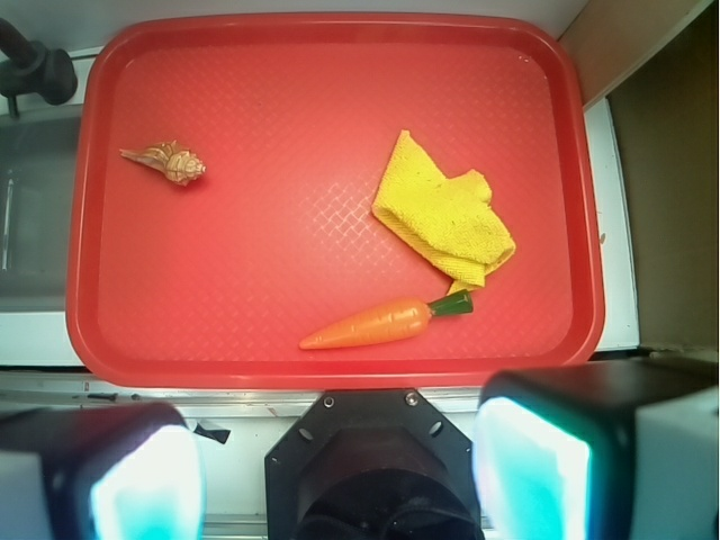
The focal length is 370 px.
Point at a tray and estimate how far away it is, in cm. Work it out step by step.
Pixel: (338, 366)
Opposite edges: (74, 202), (594, 202)
Size in pixels = 594 - 74 = 520 px
True size: about 41.2 cm
Distance = focal length * true size / size in pixels = 370 * 41.2 / 520 = 29.3 cm
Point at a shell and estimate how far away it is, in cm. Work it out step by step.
Pixel: (169, 164)
Opposite edges: (158, 170), (172, 141)
Size in pixels = sqrt((172 - 158)^2 + (170 - 141)^2) = 32 px
True size: about 2.4 cm
Distance = focal length * true size / size in pixels = 370 * 2.4 / 32 = 27.8 cm
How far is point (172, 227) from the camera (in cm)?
29.1
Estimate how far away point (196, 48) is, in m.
0.30
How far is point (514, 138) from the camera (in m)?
0.30
